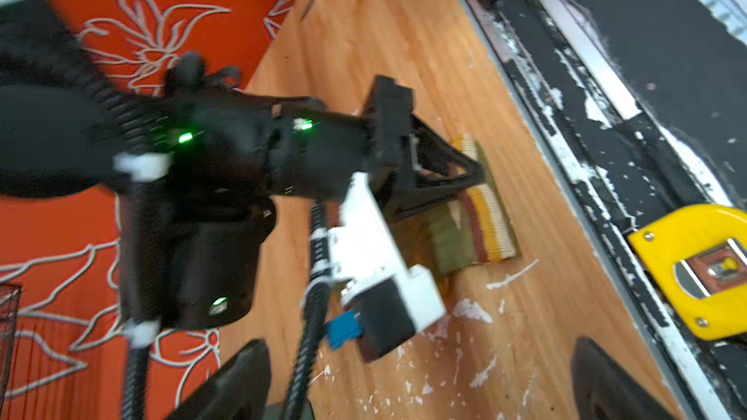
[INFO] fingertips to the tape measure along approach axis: 0.059 m
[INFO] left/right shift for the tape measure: right by 0.148 m
